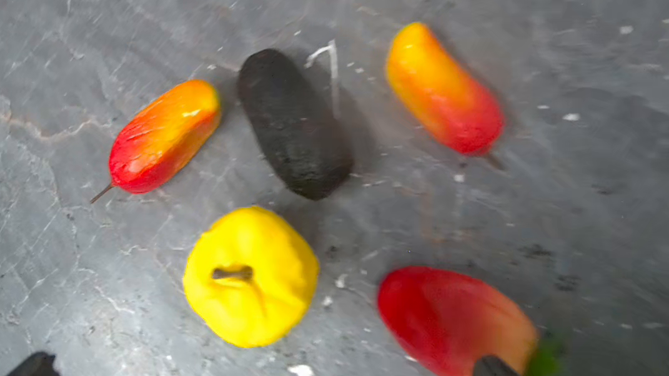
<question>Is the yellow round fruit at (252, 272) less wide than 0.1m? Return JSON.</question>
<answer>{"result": true}</answer>
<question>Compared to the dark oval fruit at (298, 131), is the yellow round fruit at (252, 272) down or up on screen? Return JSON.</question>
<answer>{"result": "down"}</answer>
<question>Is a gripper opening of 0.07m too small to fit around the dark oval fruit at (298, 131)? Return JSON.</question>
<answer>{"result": false}</answer>
